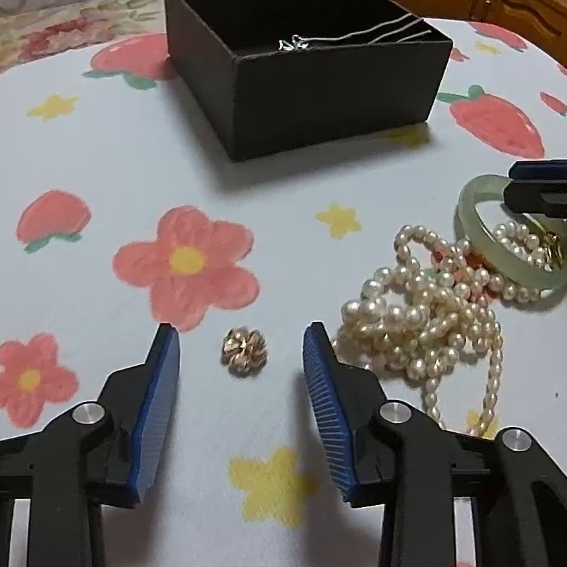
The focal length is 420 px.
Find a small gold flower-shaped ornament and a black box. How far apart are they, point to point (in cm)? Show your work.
Small gold flower-shaped ornament: at (244, 351), depth ≈ 13.5 cm
Black box: at (304, 70), depth ≈ 16.9 cm
Difference across the image ≈ 11.3 cm
Depth difference = 16.9 − 13.5 = 3.4 cm
Straight-line distance = √(difference across the image² + depth difference²) = √(11.3² + 3.4²) = 11.8 cm
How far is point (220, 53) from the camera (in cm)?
16.7
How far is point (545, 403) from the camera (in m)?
0.12
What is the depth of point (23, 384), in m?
0.12
